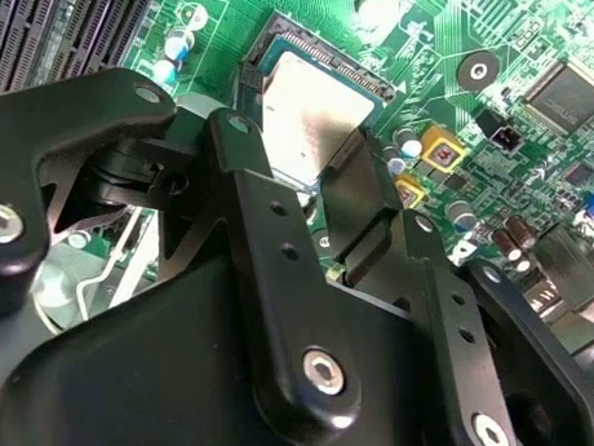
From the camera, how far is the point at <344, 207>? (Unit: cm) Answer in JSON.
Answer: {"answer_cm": 14.9}
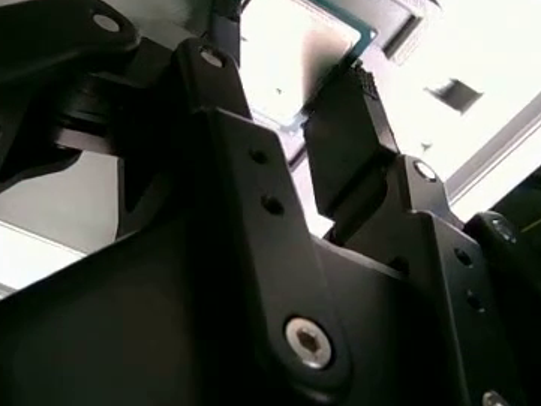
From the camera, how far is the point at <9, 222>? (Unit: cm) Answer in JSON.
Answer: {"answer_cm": 19.8}
